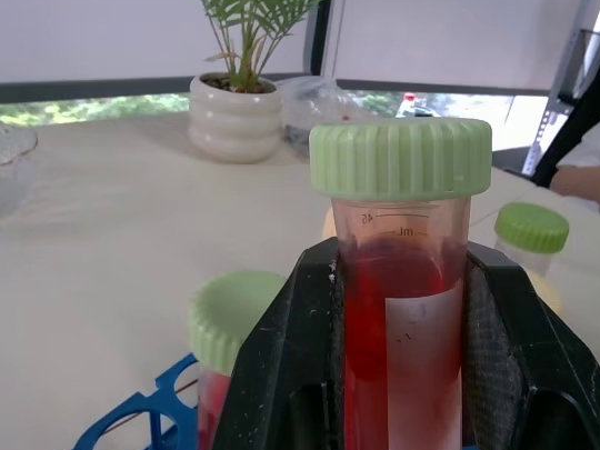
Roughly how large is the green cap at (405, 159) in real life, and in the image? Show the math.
Real size ~ 3.1 cm
Edge pixels: (311, 163), (491, 157)
Apparent size = sqrt((491 - 311)**2 + (163 - 157)**2) = 180 px
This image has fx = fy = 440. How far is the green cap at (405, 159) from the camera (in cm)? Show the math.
Distance = focal length * real size / apparent size = 440 * 3.1 / 180 = 7.6 cm
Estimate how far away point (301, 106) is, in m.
0.632
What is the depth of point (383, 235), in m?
0.078
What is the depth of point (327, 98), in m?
0.666
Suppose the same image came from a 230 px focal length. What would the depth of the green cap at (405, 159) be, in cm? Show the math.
Distance = focal length * real size / apparent size = 230 * 3.1 / 180 = 4.0 cm
